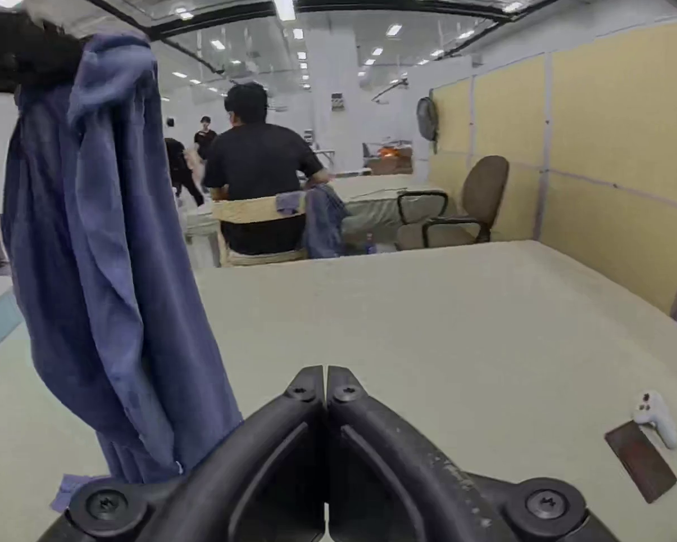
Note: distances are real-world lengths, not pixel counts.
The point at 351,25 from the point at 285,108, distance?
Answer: Straight line: 256 centimeters.
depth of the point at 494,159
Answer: The point at 494,159 sits about 144 centimeters away.
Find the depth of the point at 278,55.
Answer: About 637 centimeters from the camera.
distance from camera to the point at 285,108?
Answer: It's roughly 695 centimeters from the lens.
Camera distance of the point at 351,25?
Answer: Its depth is about 533 centimeters.
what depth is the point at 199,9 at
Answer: Around 464 centimeters.
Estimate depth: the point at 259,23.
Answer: Roughly 573 centimeters from the viewpoint.
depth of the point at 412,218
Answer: It's 189 centimeters away.
